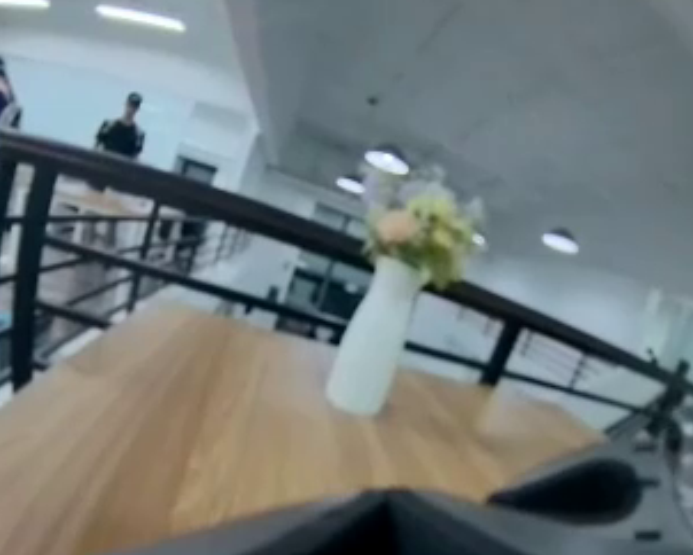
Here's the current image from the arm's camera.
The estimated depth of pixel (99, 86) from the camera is 4.1 m.
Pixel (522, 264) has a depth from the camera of 6.8 m.
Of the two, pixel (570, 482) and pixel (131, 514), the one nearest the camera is pixel (570, 482).
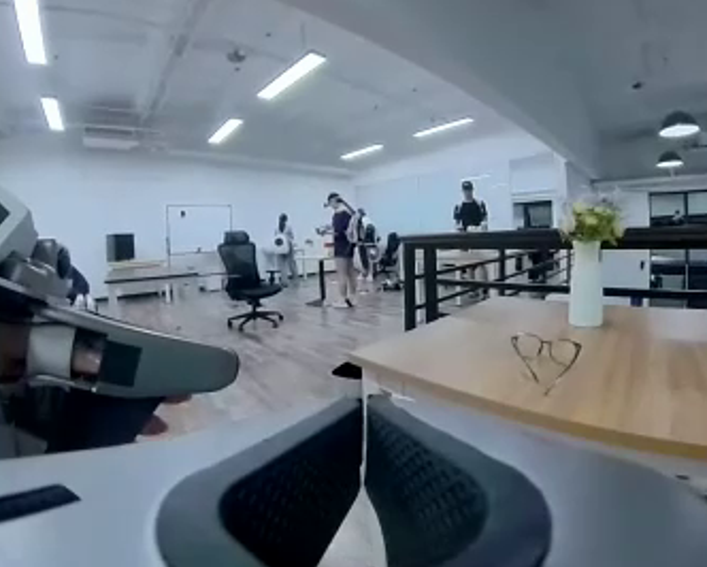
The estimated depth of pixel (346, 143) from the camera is 5.7 m.
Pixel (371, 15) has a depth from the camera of 1.3 m.
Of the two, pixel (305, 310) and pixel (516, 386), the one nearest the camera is pixel (516, 386).
